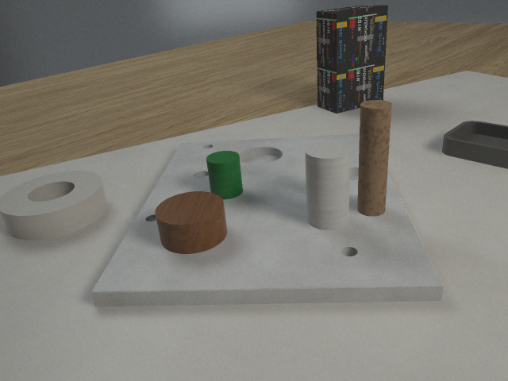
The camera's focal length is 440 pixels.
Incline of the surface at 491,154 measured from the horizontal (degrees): 90
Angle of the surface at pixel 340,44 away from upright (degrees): 0
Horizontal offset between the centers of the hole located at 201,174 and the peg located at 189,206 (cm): 8.9
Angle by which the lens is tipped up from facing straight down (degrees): 63
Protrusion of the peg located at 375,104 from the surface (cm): 6.8
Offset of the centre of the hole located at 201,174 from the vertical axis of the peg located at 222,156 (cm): 4.1
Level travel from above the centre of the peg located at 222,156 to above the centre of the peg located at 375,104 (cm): 10.1
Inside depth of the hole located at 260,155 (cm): 0.8
